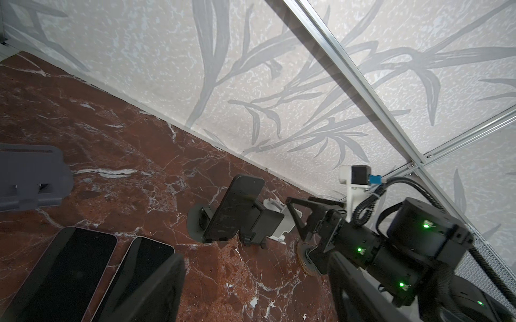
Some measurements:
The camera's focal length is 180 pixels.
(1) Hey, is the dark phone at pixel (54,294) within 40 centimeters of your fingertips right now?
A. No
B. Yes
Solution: B
